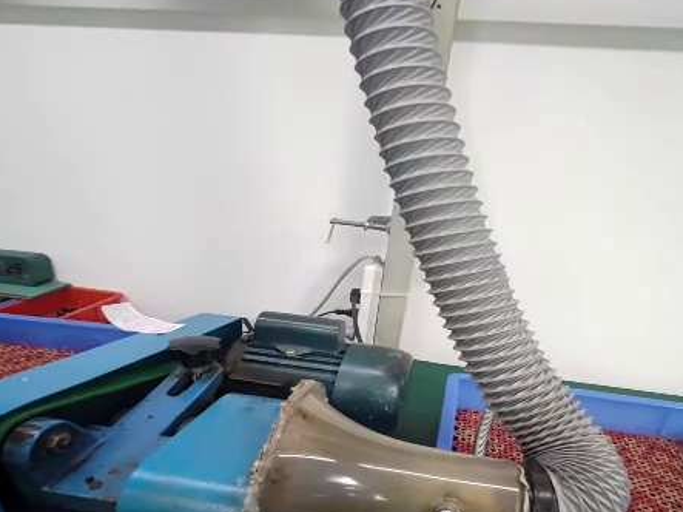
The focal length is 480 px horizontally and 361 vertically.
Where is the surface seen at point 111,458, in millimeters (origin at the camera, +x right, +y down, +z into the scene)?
(-150, 175, 300)

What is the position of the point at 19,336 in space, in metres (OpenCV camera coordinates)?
(-0.523, 0.180, 0.802)

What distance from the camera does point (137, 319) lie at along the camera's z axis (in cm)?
51.4

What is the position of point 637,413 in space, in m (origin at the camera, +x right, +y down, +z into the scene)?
(0.397, 0.278, 0.585)

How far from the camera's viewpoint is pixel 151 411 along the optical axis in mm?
355

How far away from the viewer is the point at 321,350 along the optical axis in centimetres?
50.5

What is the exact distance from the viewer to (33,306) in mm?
955

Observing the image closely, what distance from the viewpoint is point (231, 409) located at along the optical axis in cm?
35.4

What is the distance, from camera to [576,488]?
279 mm

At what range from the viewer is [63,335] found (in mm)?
782

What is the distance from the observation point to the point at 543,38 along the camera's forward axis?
698 millimetres

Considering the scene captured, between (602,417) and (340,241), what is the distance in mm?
522

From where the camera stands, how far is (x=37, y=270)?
1019 millimetres
